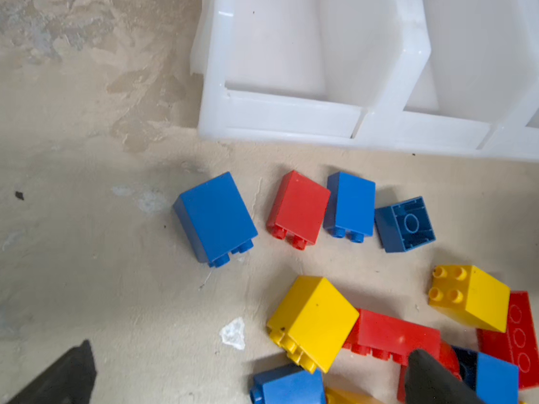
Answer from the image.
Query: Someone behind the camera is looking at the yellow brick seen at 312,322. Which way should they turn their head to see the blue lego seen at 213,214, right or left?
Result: Left.
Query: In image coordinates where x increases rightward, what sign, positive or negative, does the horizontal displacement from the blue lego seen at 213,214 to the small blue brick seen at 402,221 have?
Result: Positive.
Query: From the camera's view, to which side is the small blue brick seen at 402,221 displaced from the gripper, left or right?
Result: Right.
